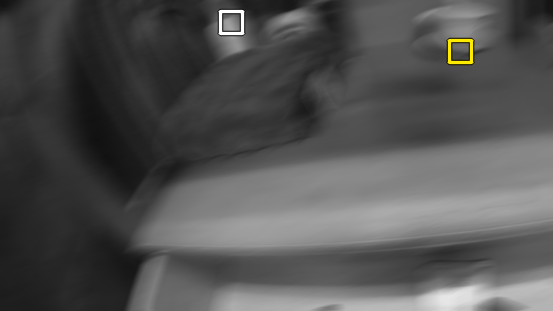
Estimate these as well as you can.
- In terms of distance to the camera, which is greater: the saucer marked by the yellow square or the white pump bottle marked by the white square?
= white pump bottle
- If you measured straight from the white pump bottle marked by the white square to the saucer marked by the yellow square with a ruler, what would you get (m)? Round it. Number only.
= 0.31
